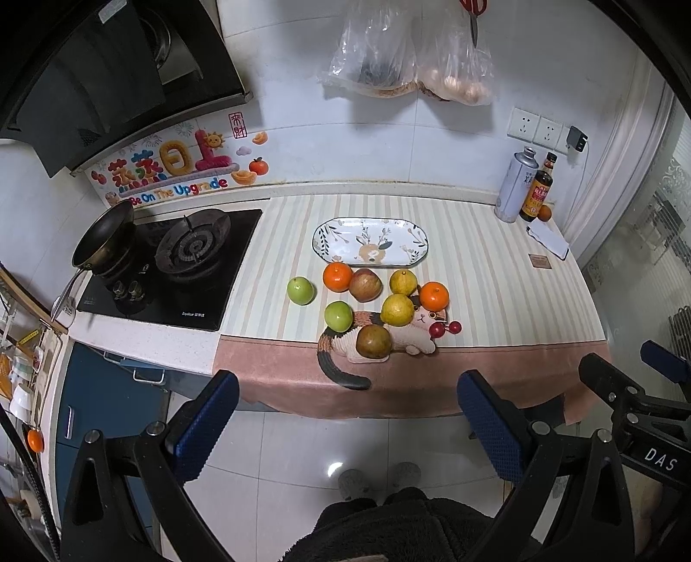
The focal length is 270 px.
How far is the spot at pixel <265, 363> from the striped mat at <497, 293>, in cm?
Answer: 53.5 centimetres
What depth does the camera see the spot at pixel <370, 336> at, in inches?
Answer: 17.8 inches
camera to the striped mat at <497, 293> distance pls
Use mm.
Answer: 555 millimetres
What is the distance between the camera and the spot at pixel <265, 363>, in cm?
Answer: 49.1 centimetres
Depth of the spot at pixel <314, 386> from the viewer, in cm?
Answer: 46.9 centimetres
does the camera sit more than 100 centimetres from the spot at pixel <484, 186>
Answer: No
